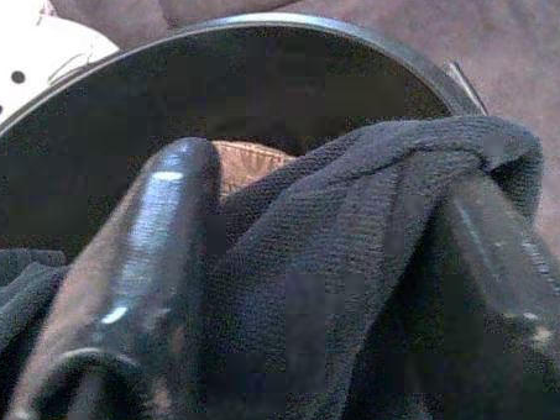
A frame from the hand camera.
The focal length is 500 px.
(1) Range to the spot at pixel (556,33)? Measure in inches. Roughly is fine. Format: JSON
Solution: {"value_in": 24}
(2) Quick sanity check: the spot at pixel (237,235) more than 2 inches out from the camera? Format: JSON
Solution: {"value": true}
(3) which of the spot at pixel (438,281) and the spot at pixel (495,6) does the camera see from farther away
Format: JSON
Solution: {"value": "spot at pixel (495,6)"}
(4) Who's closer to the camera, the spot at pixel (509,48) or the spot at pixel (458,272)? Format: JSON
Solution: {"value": "spot at pixel (458,272)"}
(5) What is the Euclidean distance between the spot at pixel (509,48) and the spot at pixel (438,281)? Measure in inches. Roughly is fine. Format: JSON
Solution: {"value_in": 26}
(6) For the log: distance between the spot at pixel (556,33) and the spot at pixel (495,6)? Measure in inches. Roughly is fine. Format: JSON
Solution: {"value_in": 4}
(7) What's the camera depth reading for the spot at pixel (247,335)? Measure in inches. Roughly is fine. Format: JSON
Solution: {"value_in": 3}
